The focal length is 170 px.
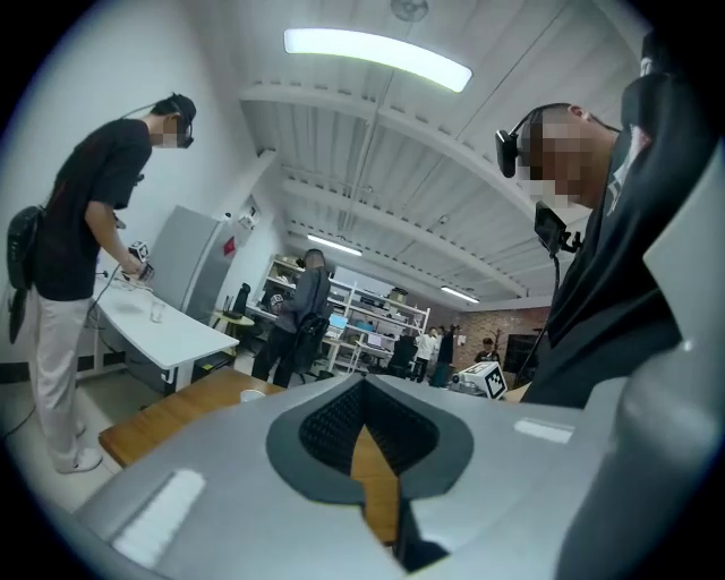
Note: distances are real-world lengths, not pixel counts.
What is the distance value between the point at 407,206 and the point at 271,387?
256.7cm

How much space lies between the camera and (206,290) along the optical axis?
1.130 meters

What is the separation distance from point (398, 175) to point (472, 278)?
10.009 ft

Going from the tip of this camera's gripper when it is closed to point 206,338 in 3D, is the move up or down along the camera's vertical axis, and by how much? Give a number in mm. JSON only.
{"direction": "down", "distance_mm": 215}

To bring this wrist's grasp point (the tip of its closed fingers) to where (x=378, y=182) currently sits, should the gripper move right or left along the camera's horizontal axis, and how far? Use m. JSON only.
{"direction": "right", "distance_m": 0.229}

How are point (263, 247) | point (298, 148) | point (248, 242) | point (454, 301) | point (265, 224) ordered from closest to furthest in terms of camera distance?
point (298, 148), point (248, 242), point (265, 224), point (263, 247), point (454, 301)

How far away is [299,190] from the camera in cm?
238.8

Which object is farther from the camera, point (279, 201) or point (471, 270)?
point (471, 270)

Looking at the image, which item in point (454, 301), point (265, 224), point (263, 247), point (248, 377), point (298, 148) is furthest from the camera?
point (454, 301)

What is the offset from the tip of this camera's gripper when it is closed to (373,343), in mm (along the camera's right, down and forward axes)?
(243, 1091, 3268)

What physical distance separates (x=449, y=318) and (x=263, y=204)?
5.116 meters

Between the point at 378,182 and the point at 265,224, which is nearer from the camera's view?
the point at 378,182

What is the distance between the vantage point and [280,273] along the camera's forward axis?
3644 mm

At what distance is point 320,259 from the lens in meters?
1.561

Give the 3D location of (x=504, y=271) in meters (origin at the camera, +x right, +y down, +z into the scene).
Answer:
(2.845, -0.333, 2.773)

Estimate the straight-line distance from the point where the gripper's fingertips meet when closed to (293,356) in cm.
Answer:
145.1

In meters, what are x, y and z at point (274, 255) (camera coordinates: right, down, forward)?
(-1.881, -0.714, 3.443)

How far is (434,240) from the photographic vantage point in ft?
8.719

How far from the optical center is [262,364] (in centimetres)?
123.6

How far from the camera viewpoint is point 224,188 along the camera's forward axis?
56.84 inches

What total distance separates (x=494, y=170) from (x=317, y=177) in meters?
2.214

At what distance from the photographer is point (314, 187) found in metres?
2.419

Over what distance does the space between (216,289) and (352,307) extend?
2653 mm

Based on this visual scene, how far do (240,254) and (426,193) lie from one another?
2.609m

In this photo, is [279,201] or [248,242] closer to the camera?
[248,242]

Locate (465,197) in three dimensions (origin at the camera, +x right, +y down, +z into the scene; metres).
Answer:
(1.263, -1.102, 1.735)

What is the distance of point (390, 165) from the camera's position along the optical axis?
171.5 cm
